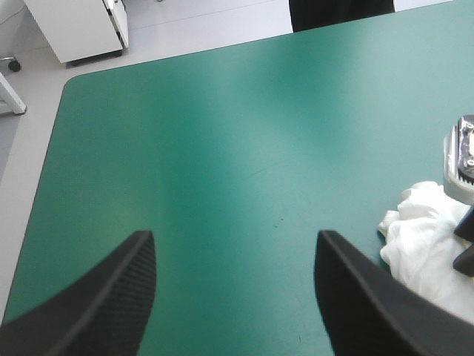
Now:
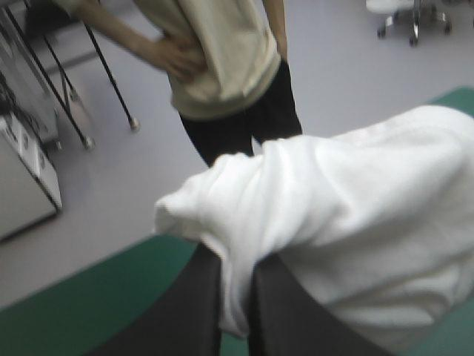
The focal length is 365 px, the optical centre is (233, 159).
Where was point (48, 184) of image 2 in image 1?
[118, 19]
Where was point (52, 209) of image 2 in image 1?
[119, 47]
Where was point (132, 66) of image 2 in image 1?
out of view
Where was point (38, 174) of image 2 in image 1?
[110, 7]
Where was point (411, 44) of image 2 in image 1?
out of view
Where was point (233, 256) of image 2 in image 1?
moved
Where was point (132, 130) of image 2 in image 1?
out of view
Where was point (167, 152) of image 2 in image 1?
[238, 16]
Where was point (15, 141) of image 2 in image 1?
out of view
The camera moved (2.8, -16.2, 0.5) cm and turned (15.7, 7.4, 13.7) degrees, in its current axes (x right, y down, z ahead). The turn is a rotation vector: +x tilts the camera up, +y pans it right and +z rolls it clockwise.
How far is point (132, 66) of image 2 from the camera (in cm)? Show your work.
In image 1: out of view, so can't triangulate
Depth by eye ~ 403.5 cm
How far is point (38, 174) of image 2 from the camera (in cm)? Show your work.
In image 1: (110, 7)
Lens distortion: small
Corrected for the turn = (110, 7) rotated by (-15.7, -7.4, -13.7) degrees = (43, 147)
Parallax in y = 147 - 174 = -27 px
Pixels from centre = 147 - 159 = -12 px
Depth = (focal length * move down - pixels from centre * move ahead) / parallax = (365 * (-16.2) - (-12) * 0.5) / (-27) = (-5913 - (-6)) / (-27) = -5907 / (-27) = 218.8 cm
